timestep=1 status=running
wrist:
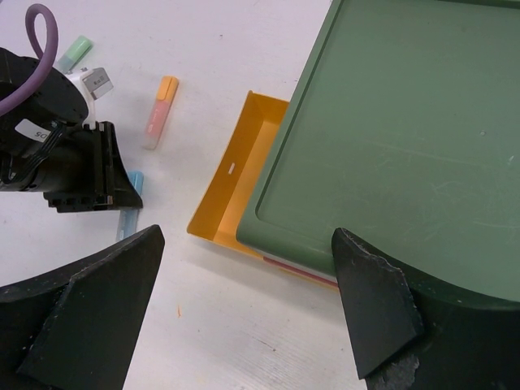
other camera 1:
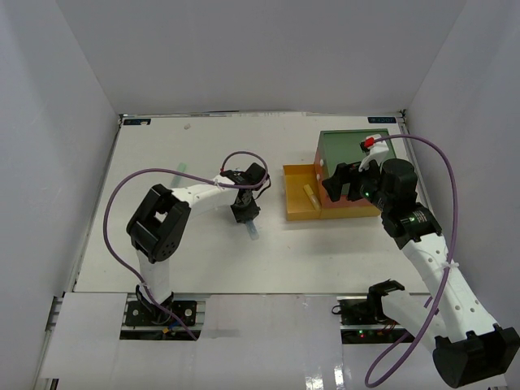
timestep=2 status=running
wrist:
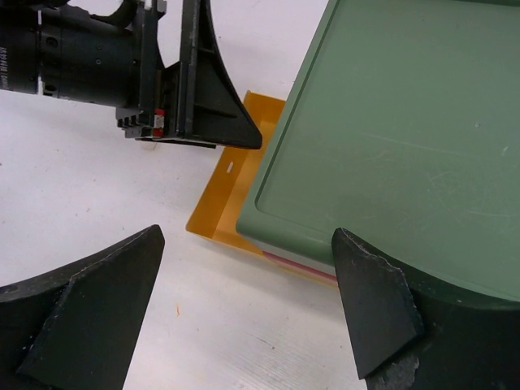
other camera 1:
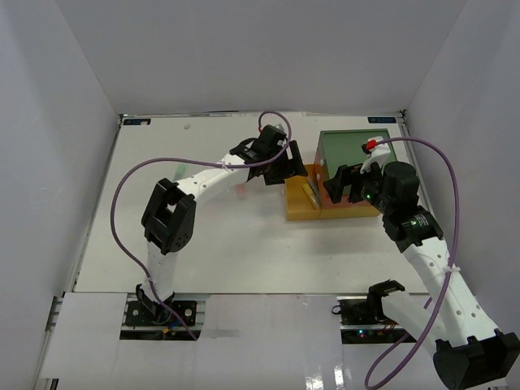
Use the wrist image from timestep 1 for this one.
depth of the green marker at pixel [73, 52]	0.53 m
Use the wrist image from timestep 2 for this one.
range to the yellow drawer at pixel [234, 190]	0.41 m
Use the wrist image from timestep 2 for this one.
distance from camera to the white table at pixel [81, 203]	0.46 m
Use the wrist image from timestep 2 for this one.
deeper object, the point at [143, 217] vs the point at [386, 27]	the point at [143, 217]
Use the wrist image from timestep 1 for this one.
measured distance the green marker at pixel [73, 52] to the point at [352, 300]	0.61 m
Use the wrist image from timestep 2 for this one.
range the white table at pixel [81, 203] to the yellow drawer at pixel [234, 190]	0.23 m
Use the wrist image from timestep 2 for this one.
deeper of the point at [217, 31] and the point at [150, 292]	the point at [217, 31]
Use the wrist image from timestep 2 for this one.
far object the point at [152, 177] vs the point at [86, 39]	the point at [152, 177]
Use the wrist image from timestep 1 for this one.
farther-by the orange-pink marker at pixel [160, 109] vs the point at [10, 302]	0.40 m
